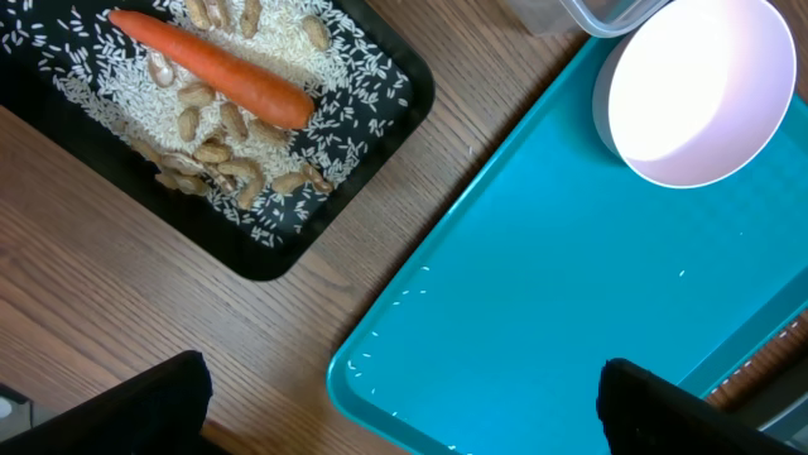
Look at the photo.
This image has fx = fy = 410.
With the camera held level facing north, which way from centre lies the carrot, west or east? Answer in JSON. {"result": "west"}
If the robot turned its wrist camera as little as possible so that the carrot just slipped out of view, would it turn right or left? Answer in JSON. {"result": "right"}
